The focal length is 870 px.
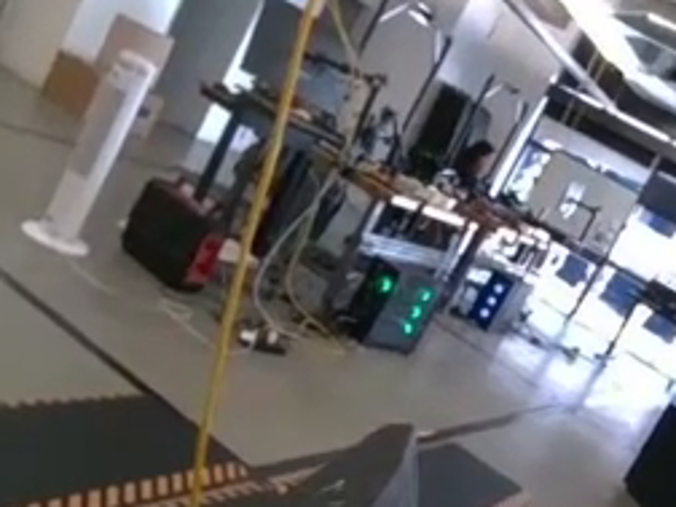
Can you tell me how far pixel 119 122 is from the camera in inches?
155.78

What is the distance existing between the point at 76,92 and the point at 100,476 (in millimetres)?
4000

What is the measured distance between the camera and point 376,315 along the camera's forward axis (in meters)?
4.801

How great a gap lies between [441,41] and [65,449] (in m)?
3.505

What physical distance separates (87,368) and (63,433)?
484 millimetres

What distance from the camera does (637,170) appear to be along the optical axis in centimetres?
506.4

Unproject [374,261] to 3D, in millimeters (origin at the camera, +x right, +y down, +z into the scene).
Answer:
(215, 48, 4846)

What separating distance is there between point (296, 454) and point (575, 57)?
10.636 feet

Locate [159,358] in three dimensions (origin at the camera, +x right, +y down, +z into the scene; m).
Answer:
(-0.642, 0.394, 3.370)

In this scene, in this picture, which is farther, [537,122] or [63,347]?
[537,122]

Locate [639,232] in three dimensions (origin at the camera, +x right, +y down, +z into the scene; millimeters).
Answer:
(1804, -136, 5015)

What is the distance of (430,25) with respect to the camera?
519.7 centimetres

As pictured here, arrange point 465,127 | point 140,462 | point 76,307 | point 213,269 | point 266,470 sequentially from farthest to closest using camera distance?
point 465,127, point 213,269, point 76,307, point 266,470, point 140,462

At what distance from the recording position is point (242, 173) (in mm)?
4628

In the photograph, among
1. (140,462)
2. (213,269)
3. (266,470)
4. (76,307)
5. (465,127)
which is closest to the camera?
(140,462)

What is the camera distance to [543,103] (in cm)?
522.5

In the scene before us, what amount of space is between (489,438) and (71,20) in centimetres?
379.4

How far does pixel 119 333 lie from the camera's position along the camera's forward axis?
342.2 centimetres

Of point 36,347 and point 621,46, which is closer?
point 36,347

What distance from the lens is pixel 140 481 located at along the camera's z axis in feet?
8.151

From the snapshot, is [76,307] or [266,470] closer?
[266,470]

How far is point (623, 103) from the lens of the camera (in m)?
5.197

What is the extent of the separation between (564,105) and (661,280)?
122.4cm
